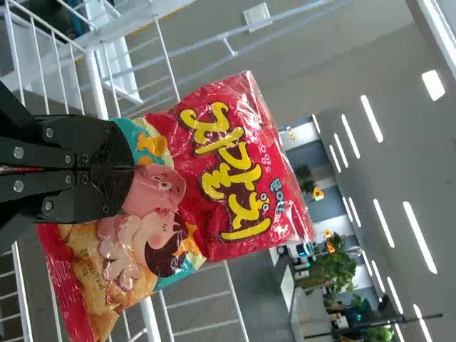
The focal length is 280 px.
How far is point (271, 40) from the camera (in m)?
1.350
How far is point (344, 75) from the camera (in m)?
1.478
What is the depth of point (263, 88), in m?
1.356
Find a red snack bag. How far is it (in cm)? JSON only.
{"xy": [243, 199], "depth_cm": 22.2}
